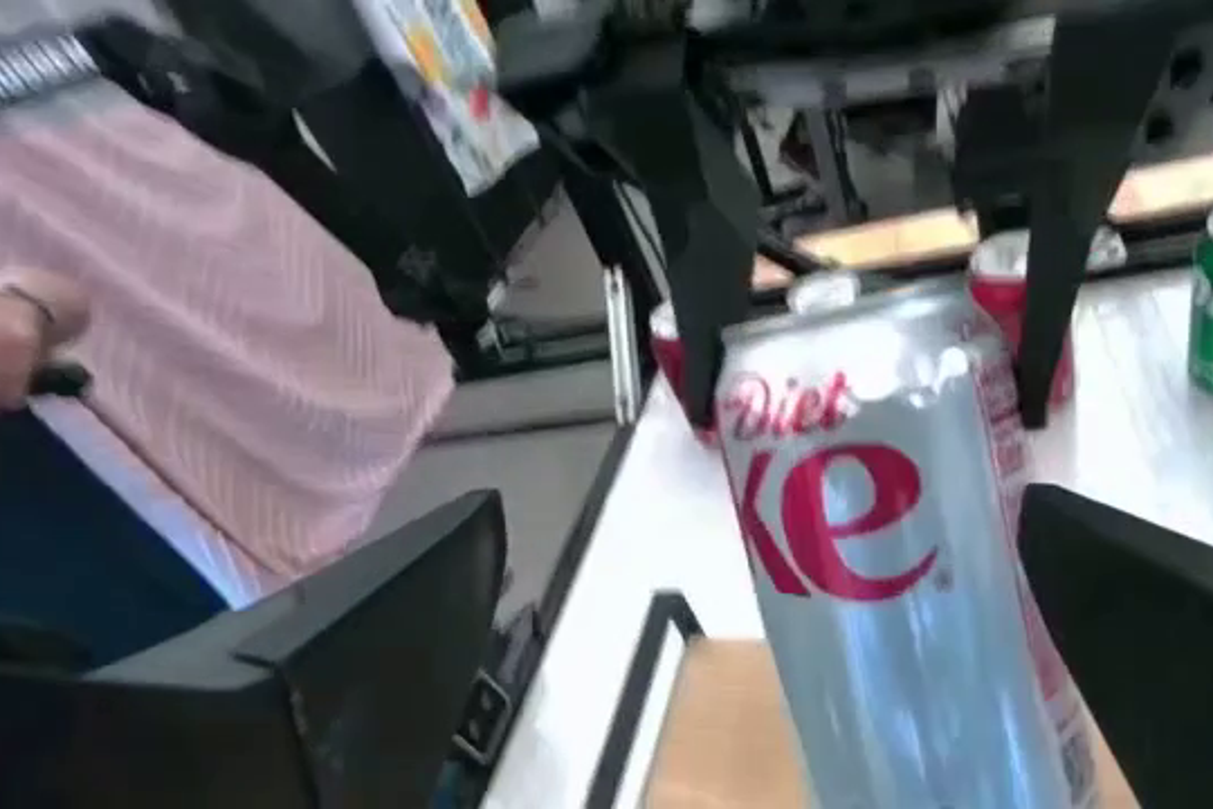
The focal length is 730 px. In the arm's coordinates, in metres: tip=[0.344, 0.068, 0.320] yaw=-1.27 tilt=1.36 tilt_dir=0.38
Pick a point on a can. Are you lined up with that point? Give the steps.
Can: pixel (895, 540)
Where the gripper would land if lowered vertically: (861, 746)
Gap right in the picture: about 0.017 m
Gap up in the picture: about 0.017 m
Picture right, in the arm's axes = (cos(yaw), sin(yaw)) = (cos(-1.27), sin(-1.27)) = (0.296, -0.955)
Picture up, in the arm's axes = (-sin(yaw), cos(yaw)) = (0.955, 0.296)
Move = gap right * picture right + gap up * picture up = 0.017 * (0.296, -0.955) + 0.017 * (0.955, 0.296) = (0.021, -0.011) m
Target = tip + move = (0.344, 0.068) + (0.021, -0.011) = (0.365, 0.057) m
Distance to move = sqrt(0.021^2 + (-0.011)^2) = 0.024 m
Lined up (within 0.02 m)? 0.024 >= 0.02, so no
